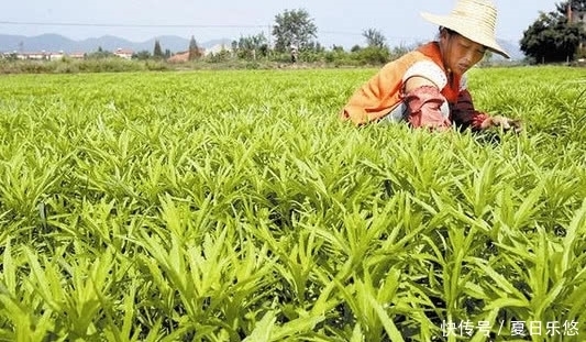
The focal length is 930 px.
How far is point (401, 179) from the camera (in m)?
2.734
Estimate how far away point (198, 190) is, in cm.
272.7
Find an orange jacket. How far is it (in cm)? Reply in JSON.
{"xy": [393, 87], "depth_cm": 404.6}
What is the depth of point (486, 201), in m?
2.560
